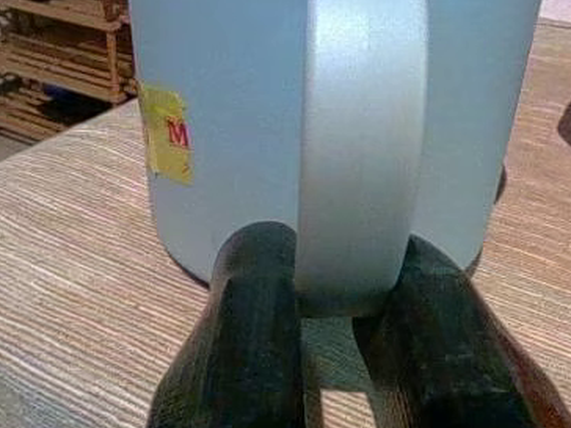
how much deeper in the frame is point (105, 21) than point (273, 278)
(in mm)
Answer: Approx. 1222 millimetres
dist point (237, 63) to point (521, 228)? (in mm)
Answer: Approx. 92 millimetres
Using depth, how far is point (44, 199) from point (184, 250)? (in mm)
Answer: Approx. 44 millimetres
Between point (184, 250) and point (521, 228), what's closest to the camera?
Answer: Point (184, 250)
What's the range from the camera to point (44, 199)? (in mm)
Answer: Approx. 154 millimetres
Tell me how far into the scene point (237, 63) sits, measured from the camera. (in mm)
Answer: Approx. 101 millimetres
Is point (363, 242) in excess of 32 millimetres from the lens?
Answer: Yes
